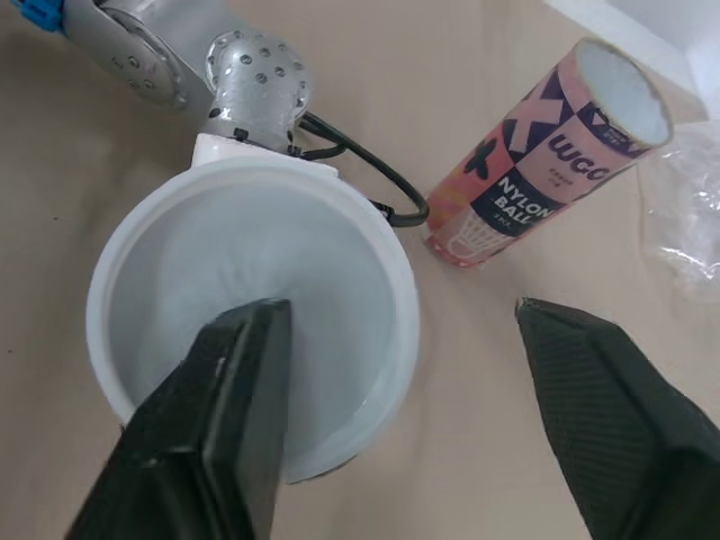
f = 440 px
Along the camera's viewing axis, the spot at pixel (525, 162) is 235 millimetres out.
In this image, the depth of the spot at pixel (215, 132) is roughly 200 millimetres.
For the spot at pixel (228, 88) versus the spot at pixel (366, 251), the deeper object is the spot at pixel (228, 88).
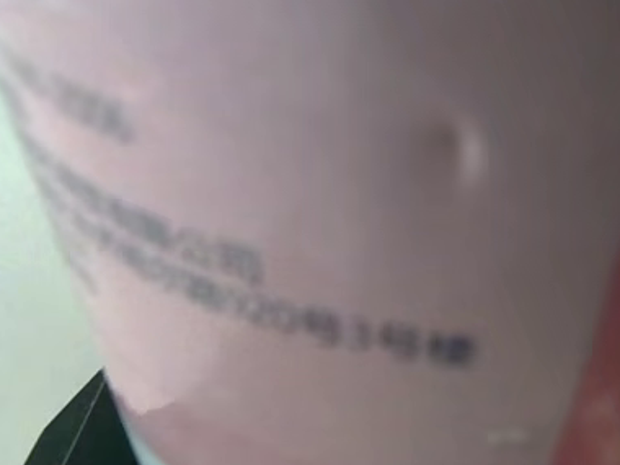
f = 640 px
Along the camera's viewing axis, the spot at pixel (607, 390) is 38 millimetres out.
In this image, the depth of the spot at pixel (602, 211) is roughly 36 millimetres.
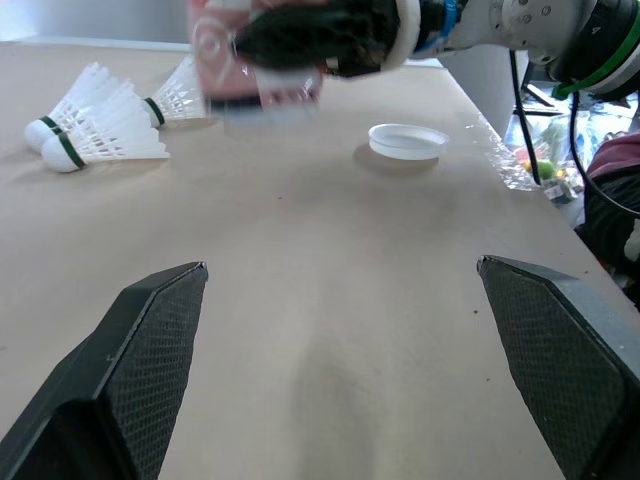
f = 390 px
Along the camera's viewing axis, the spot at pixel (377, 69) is 269 millimetres out.
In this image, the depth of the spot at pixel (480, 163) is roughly 317 millimetres.
